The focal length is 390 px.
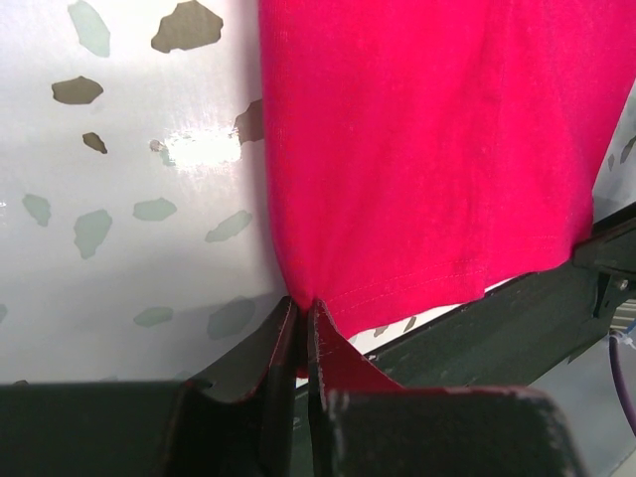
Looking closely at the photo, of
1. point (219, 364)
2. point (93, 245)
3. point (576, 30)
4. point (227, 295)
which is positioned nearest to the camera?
point (219, 364)

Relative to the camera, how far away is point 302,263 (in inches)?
5.48

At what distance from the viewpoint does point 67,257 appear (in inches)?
4.08

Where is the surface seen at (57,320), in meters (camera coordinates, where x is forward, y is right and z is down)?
(0.108, -0.076, 0.022)

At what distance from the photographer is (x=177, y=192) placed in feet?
0.371

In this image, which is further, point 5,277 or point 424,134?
point 424,134

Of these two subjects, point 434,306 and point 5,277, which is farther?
point 434,306

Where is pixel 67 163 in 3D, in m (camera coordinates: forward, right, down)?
(0.096, -0.064, -0.020)

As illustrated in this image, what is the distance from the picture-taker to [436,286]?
187 millimetres

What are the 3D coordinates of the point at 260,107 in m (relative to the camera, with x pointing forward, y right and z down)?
(0.117, -0.019, -0.040)

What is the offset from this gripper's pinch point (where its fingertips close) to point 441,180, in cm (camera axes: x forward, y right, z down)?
(1.7, 5.8, -5.1)

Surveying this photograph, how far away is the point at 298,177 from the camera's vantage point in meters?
0.128

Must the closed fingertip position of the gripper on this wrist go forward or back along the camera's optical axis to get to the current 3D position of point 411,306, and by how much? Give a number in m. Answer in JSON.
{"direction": "forward", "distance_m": 0.035}

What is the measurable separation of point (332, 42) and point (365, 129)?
3.1cm

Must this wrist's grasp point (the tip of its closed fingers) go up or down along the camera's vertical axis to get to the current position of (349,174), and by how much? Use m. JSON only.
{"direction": "up", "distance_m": 0.049}

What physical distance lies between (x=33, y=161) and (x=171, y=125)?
3.4cm

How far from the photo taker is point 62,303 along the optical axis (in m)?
0.107

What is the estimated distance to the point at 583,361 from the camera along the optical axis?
0.360 metres

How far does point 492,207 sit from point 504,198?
1.1cm

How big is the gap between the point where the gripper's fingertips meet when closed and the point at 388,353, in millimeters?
70

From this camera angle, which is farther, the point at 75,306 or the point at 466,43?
the point at 466,43

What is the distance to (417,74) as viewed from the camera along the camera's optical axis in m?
0.140

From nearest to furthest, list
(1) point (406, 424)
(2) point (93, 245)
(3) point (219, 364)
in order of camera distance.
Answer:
1. (1) point (406, 424)
2. (3) point (219, 364)
3. (2) point (93, 245)

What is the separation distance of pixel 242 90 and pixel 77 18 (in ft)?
0.137

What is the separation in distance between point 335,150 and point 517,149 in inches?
4.13

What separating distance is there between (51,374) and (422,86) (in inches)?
6.09

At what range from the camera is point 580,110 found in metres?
0.202
